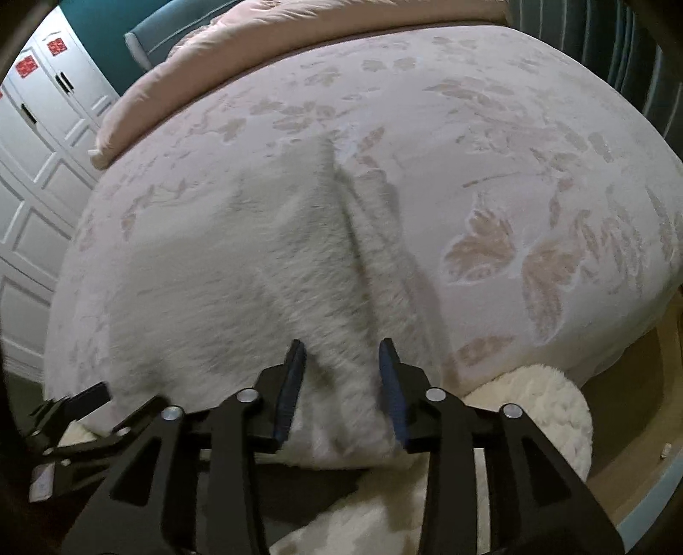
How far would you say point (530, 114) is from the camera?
0.772 ft

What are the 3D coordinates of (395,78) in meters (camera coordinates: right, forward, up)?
(0.085, 0.329, 0.327)

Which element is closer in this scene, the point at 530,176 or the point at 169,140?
the point at 530,176

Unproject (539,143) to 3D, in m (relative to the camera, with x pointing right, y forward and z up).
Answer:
(0.228, 0.212, 0.159)

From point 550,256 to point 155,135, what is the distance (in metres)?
0.903

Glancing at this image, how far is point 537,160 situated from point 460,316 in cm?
20.2

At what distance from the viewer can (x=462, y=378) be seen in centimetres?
14.4

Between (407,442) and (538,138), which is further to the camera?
(538,138)

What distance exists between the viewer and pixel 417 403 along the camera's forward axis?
0.077 m

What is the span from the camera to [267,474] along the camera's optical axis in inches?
5.61

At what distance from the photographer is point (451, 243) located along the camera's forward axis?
0.186 m

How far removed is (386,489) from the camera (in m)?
0.124

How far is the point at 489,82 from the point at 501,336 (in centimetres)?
40.4

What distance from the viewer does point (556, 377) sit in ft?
0.402

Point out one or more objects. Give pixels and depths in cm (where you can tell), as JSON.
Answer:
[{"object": "garment", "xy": [256, 278]}, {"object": "cream fluffy rug", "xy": [547, 410], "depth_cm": 11.5}, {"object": "pink duvet", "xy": [256, 47]}]

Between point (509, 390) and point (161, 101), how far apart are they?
996mm

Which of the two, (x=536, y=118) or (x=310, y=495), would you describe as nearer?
(x=310, y=495)

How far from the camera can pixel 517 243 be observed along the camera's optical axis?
0.560 feet
